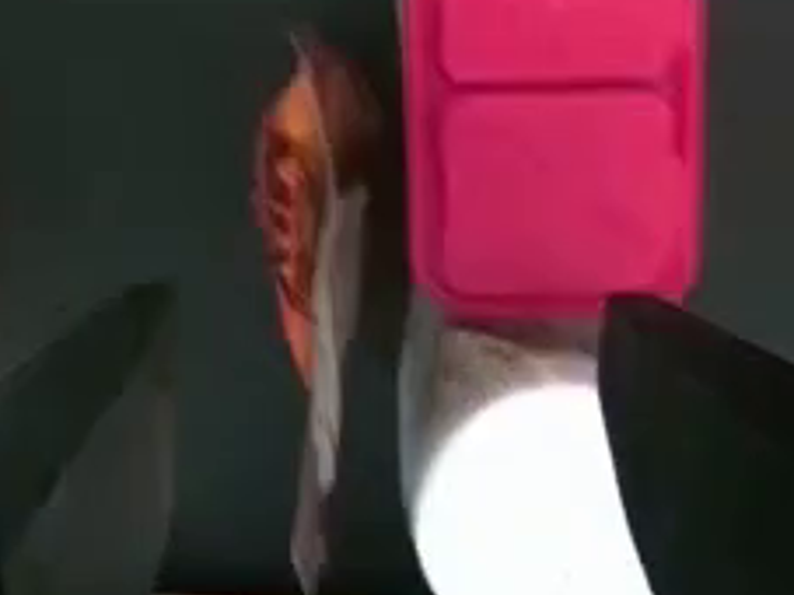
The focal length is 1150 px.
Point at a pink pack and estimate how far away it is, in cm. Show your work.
Location: (550, 8)
Edge pixels: (407, 119), (701, 119)
Size in the image = 701 - 407 = 294 px
True size ≈ 4.7 cm
Distance from the camera = focal length * true size / size in the image = 1150 * 4.7 / 294 = 18.4 cm
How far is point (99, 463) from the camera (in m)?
0.07
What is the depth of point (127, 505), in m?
0.08
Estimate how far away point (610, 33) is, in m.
0.18
